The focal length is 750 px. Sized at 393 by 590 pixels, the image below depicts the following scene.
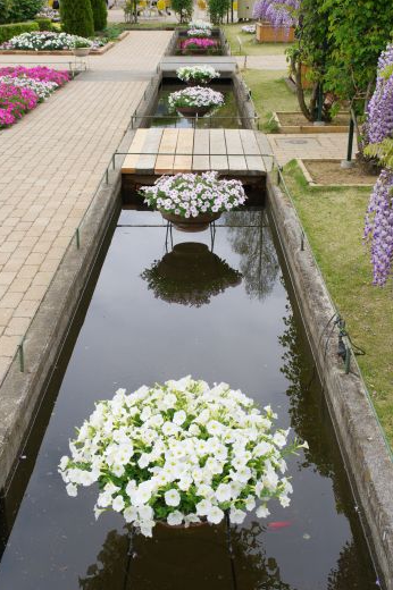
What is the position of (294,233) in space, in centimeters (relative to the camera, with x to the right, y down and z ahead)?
(93, -59, 713)

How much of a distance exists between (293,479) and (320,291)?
1928 mm

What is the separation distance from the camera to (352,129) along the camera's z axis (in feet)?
31.7

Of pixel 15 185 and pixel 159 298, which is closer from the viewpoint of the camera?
pixel 159 298

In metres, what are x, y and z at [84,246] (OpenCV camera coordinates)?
(-1.00, -0.43, 6.72)

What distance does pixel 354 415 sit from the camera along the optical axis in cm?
409

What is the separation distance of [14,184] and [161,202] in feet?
7.92

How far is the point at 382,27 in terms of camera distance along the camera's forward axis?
8.68m

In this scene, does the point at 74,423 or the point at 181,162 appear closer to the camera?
the point at 74,423

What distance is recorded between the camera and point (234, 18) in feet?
114

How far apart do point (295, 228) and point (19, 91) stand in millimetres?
8698

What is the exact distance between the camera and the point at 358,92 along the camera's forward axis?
9.35 m

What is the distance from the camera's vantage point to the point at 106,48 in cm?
2281

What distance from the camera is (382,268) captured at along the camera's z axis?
5.18m

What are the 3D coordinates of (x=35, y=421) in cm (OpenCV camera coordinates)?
(-101, 80, 471)

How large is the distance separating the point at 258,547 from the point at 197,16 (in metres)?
34.1

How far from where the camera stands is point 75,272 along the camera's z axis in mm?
6112

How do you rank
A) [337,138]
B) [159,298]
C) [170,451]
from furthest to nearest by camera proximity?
[337,138] > [159,298] > [170,451]

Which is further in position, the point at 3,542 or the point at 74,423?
the point at 74,423

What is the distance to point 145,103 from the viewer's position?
13.6m

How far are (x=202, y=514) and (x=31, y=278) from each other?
3.54m

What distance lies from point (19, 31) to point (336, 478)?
22.1m

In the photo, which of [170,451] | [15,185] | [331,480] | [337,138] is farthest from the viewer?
[337,138]
